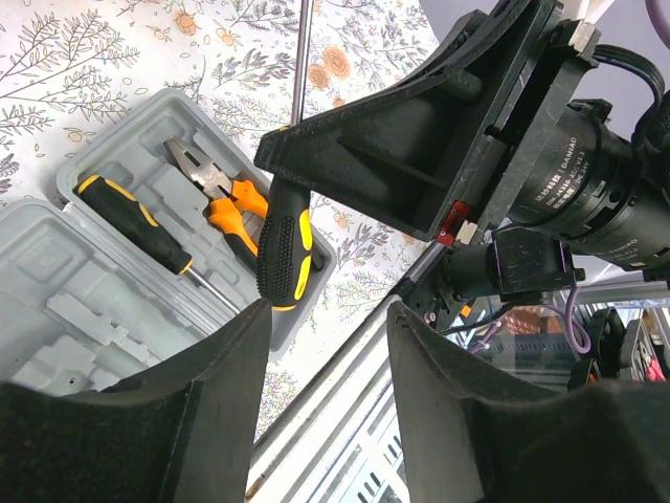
(1) how far is point (x=617, y=34) from point (x=633, y=321) in real life
Measure in millimetres. Leave out the unit.
Solution: 507
(2) Distance, point (x=522, y=244) to point (x=245, y=415)? Measure in millimetres. Leave out the unit.
Solution: 374
(3) What is the depth value of point (x=245, y=415)? Measure in millimetres. Leave out the unit.
Solution: 105
(4) Does point (x=151, y=23) fall at a range of less than 100 mm from the camera?
Solution: no
(5) camera to point (x=360, y=420) distance pls
Measure in millimetres. Leave out the unit.
Solution: 388
(6) How far does point (x=633, y=321) lie from the point of view of this shot? Measure in millimetres. Leave out the unit.
Solution: 756
